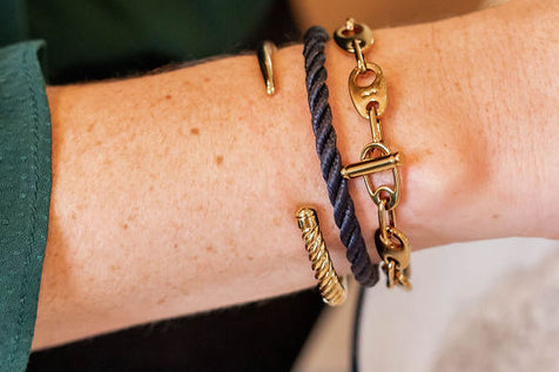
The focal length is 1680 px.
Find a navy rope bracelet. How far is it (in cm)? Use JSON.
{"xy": [334, 157], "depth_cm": 36.4}
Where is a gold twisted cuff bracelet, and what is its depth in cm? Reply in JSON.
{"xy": [308, 214], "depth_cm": 37.0}
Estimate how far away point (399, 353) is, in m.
0.431
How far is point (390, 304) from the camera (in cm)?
42.8
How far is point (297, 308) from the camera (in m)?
0.511
